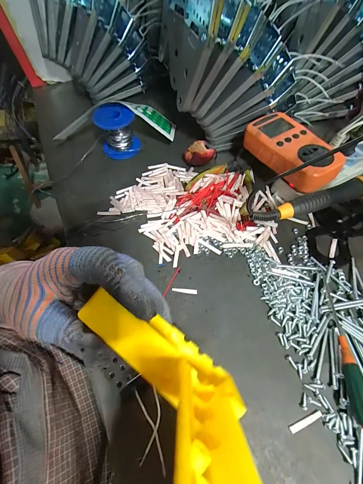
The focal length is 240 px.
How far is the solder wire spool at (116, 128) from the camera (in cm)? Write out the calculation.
Opposite edges: (106, 103), (127, 158)
Physical span ≈ 9.6 cm
Span in pixels = sqrt((127 - 106)^2 + (158 - 103)^2) = 59 px
Depth = focal length * physical span / span in pixels = 240 * 9.6 / 59 = 39.1 cm
